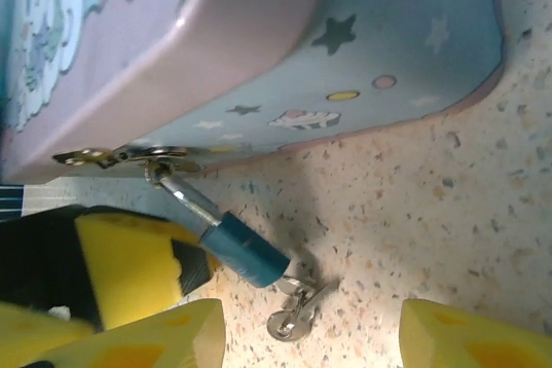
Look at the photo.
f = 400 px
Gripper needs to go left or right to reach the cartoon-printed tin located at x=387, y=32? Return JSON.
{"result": "right"}

